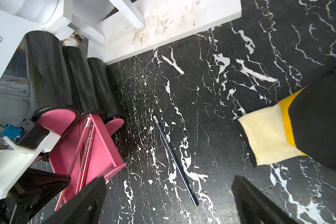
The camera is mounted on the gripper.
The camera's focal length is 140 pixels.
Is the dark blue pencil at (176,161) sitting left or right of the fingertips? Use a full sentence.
With respect to the fingers, the dark blue pencil at (176,161) is located on the right.
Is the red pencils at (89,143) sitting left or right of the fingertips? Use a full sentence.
With respect to the fingers, the red pencils at (89,143) is located on the left.
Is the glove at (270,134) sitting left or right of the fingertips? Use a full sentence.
With respect to the fingers, the glove at (270,134) is located on the right.
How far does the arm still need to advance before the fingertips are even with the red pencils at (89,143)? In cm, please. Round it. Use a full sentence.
The approach-axis offset between the TCP and the red pencils at (89,143) is 18 centimetres.
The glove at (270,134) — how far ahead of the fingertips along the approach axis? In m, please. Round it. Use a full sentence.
The approach-axis offset between the TCP and the glove at (270,134) is 0.11 metres.
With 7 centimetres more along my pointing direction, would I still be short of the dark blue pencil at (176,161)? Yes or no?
Yes.
